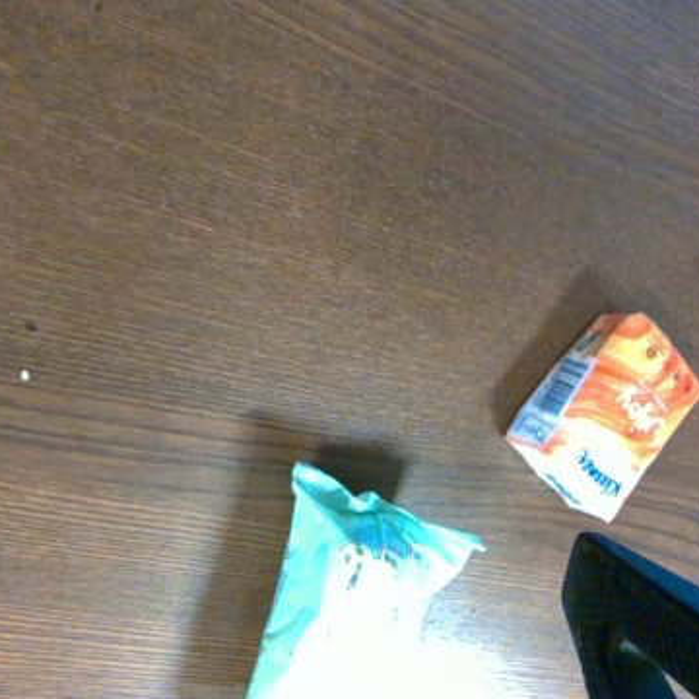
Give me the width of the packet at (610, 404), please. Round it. About 6 cm across.
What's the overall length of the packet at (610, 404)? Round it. Probably 8 cm.
